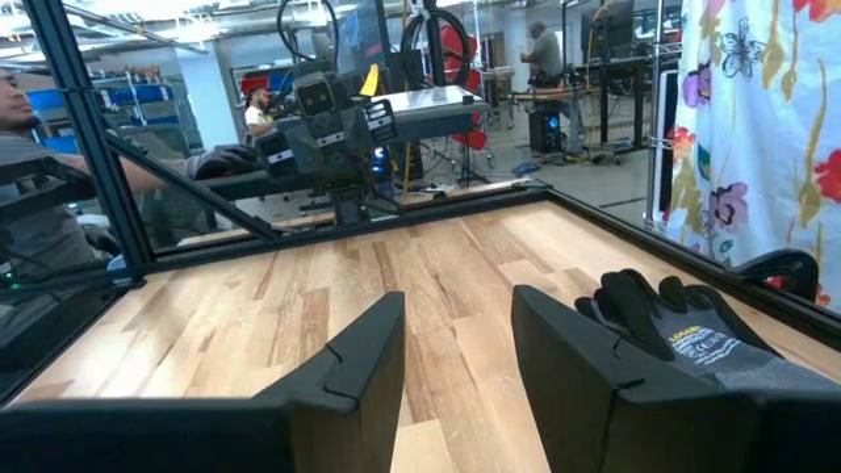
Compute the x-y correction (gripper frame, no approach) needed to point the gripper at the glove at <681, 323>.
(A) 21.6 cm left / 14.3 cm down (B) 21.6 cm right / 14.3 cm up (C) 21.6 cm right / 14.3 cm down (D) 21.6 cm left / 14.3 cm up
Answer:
C
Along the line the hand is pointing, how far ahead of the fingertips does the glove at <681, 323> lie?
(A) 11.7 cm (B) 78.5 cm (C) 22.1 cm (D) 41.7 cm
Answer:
C
